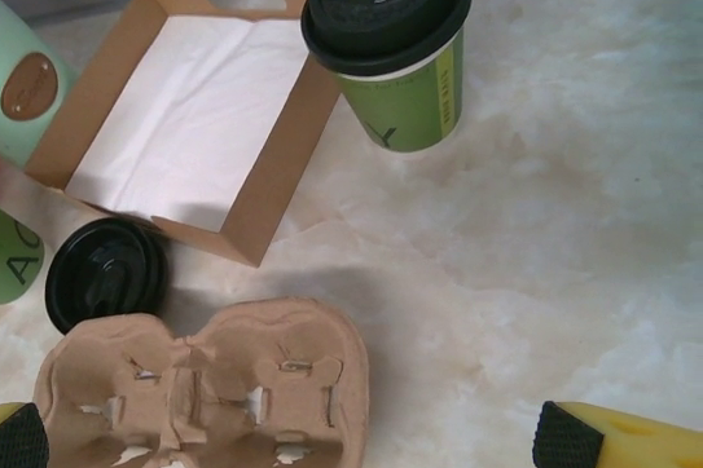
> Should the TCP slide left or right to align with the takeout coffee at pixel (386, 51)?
right
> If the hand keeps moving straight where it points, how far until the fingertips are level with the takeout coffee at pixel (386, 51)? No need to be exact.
approximately 19 centimeters
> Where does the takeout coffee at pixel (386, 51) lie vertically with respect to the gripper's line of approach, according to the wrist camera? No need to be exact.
up by 5 centimeters
